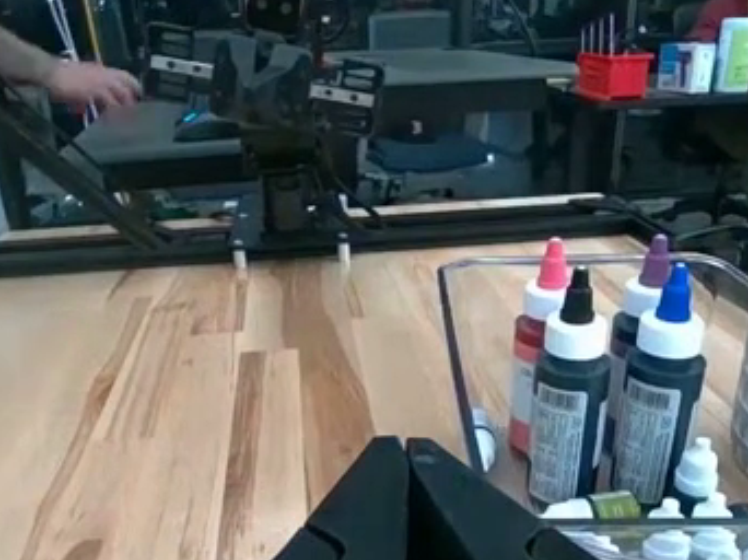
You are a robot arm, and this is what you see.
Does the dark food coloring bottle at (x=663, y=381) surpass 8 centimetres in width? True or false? false
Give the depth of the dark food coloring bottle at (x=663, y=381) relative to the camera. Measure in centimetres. 32.5 centimetres
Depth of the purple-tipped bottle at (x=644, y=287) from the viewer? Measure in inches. 14.2 inches
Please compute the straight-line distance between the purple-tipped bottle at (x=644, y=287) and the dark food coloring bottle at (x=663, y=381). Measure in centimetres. 5.8 centimetres
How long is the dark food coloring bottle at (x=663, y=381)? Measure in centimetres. 11.3 centimetres
